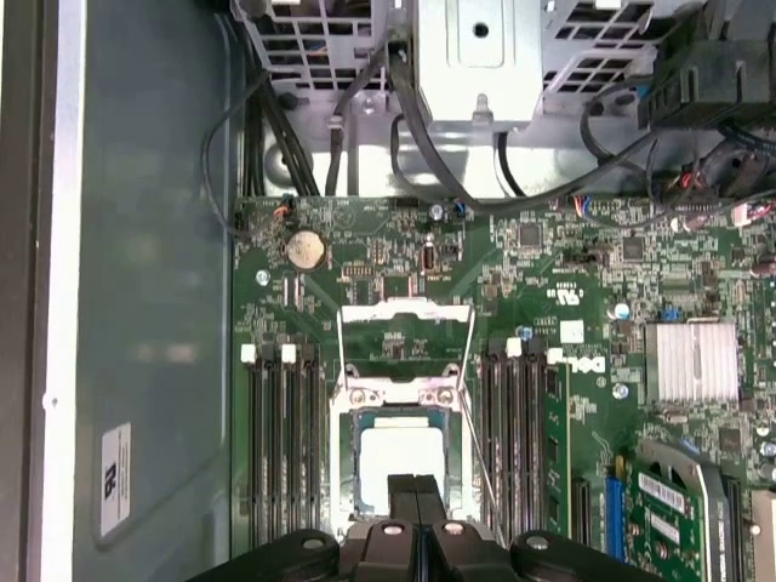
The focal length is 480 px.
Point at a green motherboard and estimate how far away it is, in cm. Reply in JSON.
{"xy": [602, 357], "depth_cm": 26.3}
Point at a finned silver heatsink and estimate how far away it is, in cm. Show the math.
Pixel: (691, 357)
Edges: (646, 364), (737, 361)
Apparent size = √((737 - 646)² + (364 - 361)²) = 91 px
True size ≈ 4.8 cm
Depth = focal length × true size / apparent size = 480 × 4.8 / 91 = 25.3 cm
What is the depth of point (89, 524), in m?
0.13
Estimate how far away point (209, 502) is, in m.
0.23
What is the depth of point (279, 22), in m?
0.21
